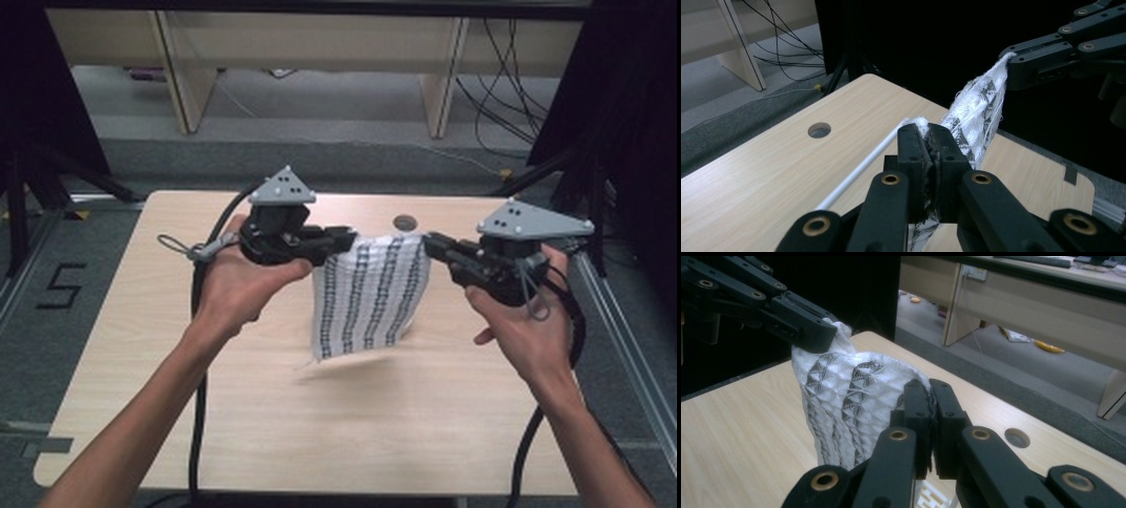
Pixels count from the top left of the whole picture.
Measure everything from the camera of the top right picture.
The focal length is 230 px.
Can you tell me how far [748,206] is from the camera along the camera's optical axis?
36.4cm

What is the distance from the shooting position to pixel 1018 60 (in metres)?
0.140

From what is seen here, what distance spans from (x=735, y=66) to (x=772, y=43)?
54.4 centimetres

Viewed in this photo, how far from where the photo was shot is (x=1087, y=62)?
13.3 cm

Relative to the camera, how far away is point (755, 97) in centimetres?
151.3

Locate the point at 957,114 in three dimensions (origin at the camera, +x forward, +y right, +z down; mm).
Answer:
(138, 33, -7)

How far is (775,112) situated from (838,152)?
1.183 m

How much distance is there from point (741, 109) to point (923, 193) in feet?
5.541

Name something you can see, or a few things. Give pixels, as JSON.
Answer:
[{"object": "white wire rack", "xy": [860, 168]}]

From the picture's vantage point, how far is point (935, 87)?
1247mm

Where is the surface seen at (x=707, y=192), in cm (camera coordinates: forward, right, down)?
(37.6, -32.6, 11.1)

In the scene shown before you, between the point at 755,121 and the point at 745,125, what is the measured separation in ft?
0.177

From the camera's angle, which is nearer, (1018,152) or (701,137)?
(1018,152)

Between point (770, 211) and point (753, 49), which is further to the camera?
point (753, 49)

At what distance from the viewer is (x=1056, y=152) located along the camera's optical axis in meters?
1.060

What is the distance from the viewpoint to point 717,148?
119.4 cm

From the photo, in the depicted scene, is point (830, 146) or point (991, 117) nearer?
point (991, 117)

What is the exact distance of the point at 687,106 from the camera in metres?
1.401
